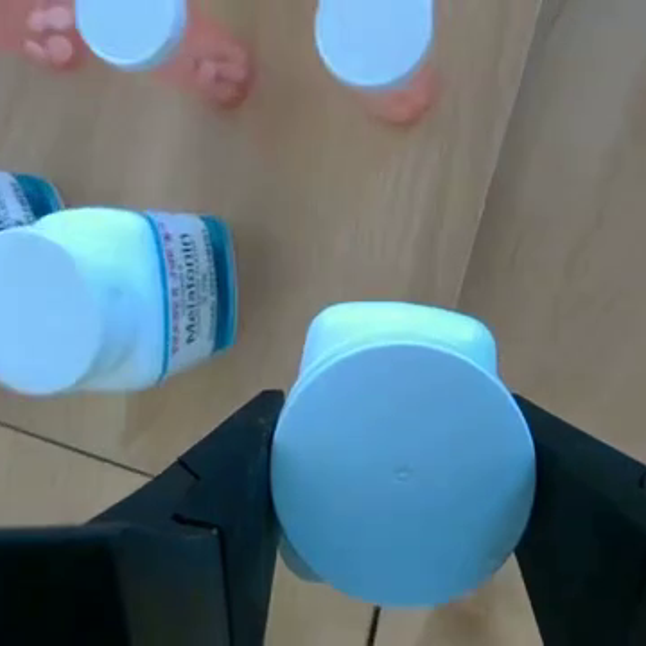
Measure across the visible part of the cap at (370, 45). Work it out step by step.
Physical size ≈ 2.6 cm
Edges: (318, 45), (431, 45)
Size in the image = 431 - 318 = 113 px
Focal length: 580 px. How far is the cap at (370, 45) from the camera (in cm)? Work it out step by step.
Depth = focal length × physical size / size in the image = 580 × 2.6 / 113 = 13.3 cm
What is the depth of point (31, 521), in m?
0.30
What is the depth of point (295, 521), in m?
0.08
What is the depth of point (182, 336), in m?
0.17
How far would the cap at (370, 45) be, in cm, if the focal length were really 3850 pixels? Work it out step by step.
Depth = focal length × physical size / size in the image = 3850 × 2.6 / 113 = 88.6 cm
